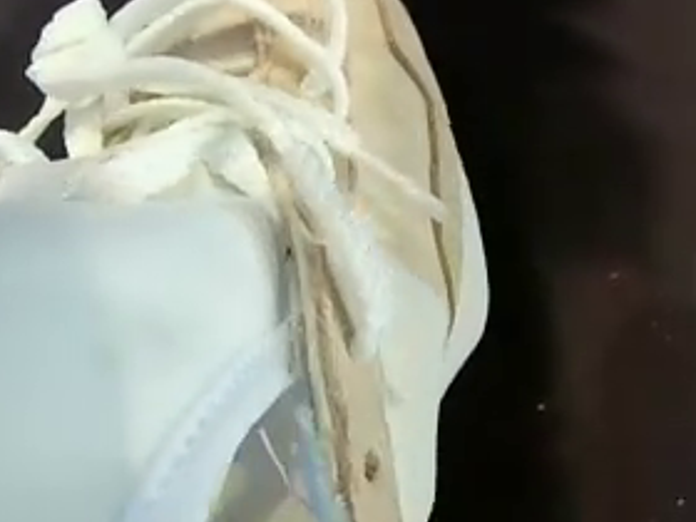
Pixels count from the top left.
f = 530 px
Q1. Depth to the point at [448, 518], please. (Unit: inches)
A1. 6.3 inches

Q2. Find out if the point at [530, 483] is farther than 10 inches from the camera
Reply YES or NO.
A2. NO

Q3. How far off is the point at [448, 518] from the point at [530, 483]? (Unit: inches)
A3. 1.2 inches

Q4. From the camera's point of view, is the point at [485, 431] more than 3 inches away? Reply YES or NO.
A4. YES

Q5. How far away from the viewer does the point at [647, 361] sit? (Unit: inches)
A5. 6.5 inches

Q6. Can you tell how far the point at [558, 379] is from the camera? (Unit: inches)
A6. 6.5 inches

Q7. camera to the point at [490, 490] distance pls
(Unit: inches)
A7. 6.4 inches

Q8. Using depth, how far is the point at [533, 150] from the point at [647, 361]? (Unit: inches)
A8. 3.4 inches

